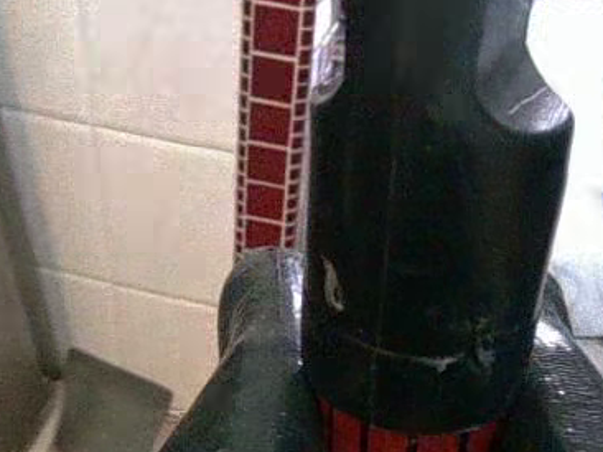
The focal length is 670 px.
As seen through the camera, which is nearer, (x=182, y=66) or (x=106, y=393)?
(x=182, y=66)

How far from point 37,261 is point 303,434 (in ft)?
3.037

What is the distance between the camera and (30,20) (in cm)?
72.0

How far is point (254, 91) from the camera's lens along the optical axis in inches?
26.86

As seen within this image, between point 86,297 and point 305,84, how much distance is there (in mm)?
461

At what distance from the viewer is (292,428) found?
0.061 meters

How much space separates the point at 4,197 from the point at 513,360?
2.913 feet

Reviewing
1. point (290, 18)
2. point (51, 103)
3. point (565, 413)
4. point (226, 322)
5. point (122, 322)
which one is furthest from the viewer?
point (122, 322)

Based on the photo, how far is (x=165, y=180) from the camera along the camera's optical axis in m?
0.782

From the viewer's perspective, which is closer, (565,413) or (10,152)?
(565,413)

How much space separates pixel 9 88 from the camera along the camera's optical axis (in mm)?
774

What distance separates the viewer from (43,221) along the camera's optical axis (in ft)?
2.865

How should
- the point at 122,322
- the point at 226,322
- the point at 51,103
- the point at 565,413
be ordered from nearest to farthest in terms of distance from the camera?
the point at 565,413, the point at 226,322, the point at 51,103, the point at 122,322

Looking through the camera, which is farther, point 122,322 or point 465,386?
point 122,322

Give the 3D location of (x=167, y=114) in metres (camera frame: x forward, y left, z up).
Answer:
(0.733, 0.141, 0.117)

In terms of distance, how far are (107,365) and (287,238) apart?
39.6cm

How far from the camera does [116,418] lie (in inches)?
38.77

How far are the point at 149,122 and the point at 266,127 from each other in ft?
0.444

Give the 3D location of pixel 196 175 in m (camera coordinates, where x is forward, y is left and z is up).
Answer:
(0.766, 0.116, 0.055)

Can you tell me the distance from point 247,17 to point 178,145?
172 millimetres

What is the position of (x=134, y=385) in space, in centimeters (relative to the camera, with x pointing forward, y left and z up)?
(99.7, 24.7, -23.6)

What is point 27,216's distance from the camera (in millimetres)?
876

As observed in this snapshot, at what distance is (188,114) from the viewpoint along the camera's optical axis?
72.5 cm
